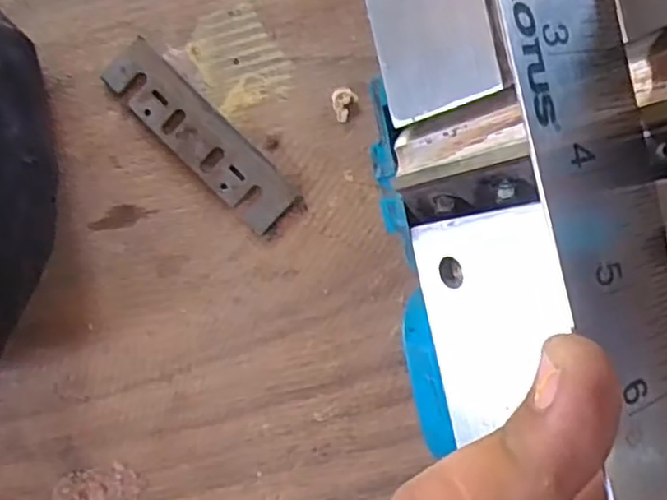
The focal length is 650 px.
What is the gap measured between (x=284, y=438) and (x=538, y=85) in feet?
0.753

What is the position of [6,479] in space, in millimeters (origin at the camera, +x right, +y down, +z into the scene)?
(-167, 117, 326)

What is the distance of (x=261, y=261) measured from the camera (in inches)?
12.25

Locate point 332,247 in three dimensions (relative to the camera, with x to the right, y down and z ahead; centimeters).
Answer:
(-0.1, -0.1, 30.8)

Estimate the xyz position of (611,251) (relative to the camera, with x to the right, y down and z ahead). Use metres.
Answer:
(0.059, 0.000, 0.138)

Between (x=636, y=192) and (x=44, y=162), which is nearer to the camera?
(x=636, y=192)

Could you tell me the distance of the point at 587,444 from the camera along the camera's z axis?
12.0cm

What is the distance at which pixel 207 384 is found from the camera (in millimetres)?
316

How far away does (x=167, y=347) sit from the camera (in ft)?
1.040

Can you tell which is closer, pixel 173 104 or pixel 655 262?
pixel 655 262

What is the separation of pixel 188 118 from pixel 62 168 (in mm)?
69

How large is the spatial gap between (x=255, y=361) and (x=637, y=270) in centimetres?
20.7

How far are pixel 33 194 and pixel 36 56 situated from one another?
0.252 ft

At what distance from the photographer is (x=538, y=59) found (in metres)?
0.132

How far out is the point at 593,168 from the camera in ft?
0.453

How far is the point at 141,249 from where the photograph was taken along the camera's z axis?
1.041 ft

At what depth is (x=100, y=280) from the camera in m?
0.320

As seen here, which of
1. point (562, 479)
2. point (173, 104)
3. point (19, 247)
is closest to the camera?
point (562, 479)

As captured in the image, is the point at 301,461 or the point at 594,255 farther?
the point at 301,461

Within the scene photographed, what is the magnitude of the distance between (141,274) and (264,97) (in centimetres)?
10.6

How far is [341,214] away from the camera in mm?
308

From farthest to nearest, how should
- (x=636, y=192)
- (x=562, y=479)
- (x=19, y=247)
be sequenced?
(x=19, y=247) > (x=636, y=192) > (x=562, y=479)

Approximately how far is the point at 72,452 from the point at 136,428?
0.037m
